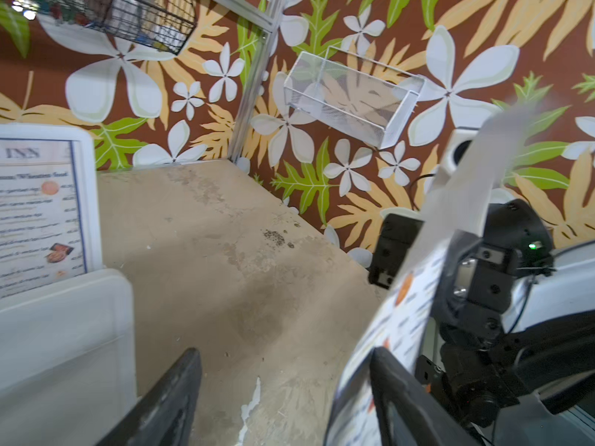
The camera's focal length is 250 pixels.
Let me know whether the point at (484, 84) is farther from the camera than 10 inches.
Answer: yes
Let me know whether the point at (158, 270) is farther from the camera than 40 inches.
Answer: no
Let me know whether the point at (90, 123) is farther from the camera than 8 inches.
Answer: yes
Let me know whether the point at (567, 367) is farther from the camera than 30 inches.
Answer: no
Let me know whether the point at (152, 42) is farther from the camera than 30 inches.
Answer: no
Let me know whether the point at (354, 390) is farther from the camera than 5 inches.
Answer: no
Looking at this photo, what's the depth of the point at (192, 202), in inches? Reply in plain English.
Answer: Maybe 22.9 inches.
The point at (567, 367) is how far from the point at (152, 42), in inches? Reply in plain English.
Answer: Best guess: 27.3 inches.
